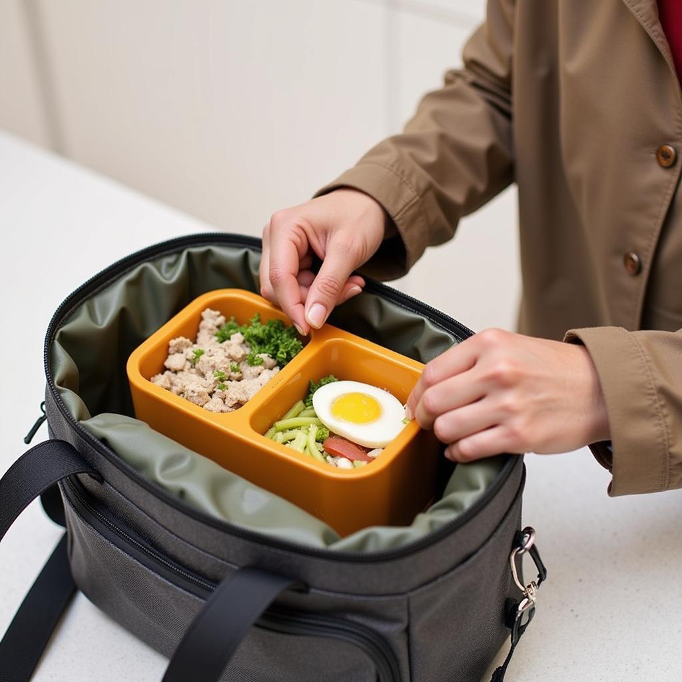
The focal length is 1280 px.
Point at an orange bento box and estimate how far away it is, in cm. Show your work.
Pixel: (290, 385)
Edges: (140, 346), (432, 488)
Apparent span = √((432 − 140)² + (488 − 346)²) = 325 px
True span ≈ 21.1 cm
Distance = focal length × true span ÷ apparent span = 1280 × 21.1 ÷ 325 = 83.1 cm
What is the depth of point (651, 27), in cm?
87.9
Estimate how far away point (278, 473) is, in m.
0.80
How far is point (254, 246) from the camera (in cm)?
94.5
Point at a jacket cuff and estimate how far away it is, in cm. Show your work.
Pixel: (627, 411)
Edges: (607, 327), (646, 491)
Apparent span = √((646 − 607)² + (491 − 327)²) = 169 px
True span ≈ 10.2 cm
Distance = focal length × true span ÷ apparent span = 1280 × 10.2 ÷ 169 = 77.3 cm
